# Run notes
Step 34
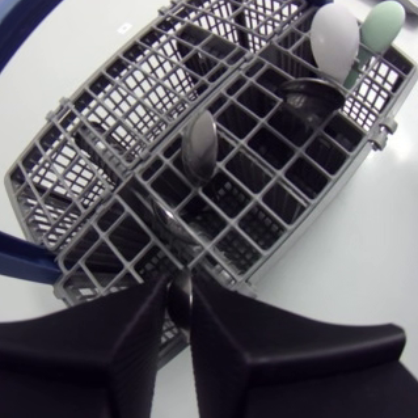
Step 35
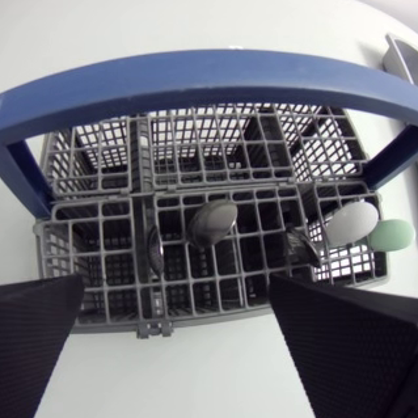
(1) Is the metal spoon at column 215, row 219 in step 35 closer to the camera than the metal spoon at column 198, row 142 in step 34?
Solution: No
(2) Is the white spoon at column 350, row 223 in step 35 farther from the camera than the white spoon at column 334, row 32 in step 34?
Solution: Yes
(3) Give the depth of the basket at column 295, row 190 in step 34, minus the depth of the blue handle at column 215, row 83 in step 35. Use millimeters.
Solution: 41 mm
